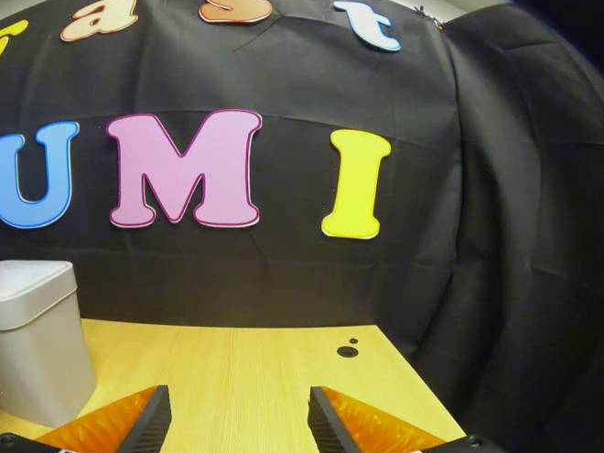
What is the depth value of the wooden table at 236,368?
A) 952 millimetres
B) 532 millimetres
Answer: B
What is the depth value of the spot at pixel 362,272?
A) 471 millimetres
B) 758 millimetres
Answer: B
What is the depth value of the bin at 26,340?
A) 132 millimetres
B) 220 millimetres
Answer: B
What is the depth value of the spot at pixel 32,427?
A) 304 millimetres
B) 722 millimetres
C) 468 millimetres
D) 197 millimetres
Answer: D
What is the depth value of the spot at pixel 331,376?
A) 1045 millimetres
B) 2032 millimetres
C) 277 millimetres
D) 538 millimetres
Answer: D
